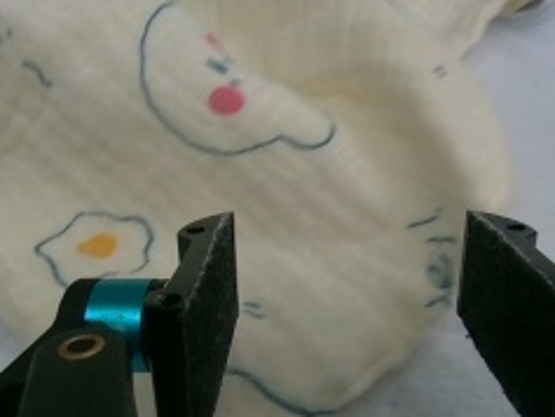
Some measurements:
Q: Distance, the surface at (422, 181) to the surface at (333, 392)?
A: It's about 2.1 in.
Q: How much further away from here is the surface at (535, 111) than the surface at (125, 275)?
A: Around 1.9 in deeper.
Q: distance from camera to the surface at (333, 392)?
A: Roughly 4.4 in.
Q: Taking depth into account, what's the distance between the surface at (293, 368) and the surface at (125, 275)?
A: ~1.7 in
